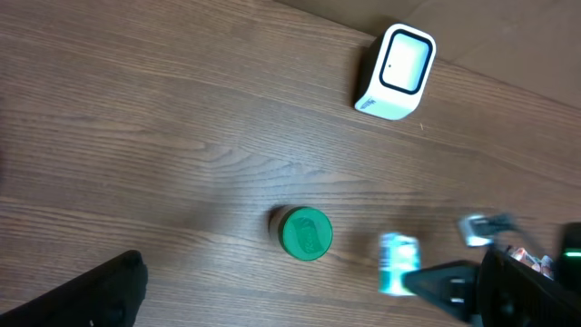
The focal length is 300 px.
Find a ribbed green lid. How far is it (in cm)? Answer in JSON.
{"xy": [305, 231], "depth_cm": 36.6}
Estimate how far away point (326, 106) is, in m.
0.49
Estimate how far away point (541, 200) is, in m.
0.59
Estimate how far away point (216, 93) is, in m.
0.44
